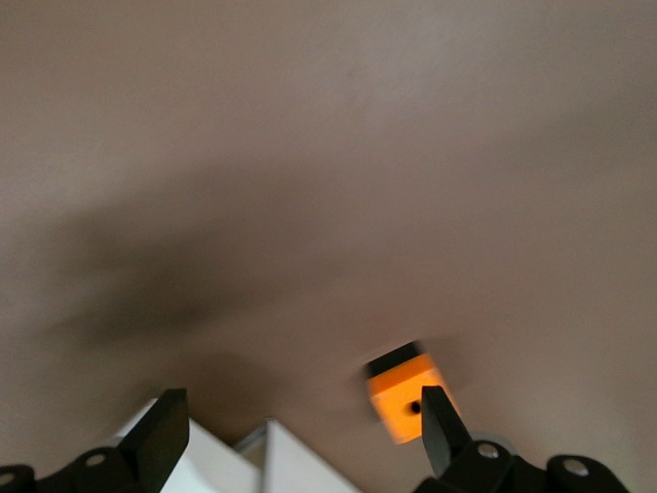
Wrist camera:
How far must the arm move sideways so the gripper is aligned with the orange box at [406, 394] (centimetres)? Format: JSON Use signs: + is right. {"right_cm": 9.7}
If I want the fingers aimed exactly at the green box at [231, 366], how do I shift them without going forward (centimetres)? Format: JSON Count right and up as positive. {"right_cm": null, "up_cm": null}
